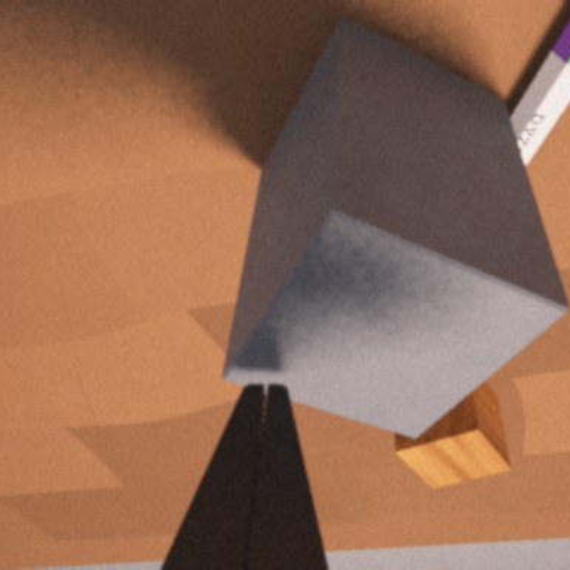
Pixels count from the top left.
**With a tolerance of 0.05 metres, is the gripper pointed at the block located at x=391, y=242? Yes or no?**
yes

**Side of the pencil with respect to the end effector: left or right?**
right

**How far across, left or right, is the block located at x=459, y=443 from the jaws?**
right by 0.053 metres

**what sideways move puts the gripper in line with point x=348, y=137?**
right by 0.014 metres

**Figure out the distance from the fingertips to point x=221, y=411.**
0.145 metres

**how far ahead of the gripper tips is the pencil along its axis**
0.060 metres

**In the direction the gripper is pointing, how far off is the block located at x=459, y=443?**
0.044 metres

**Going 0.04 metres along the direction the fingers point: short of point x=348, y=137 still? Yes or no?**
no

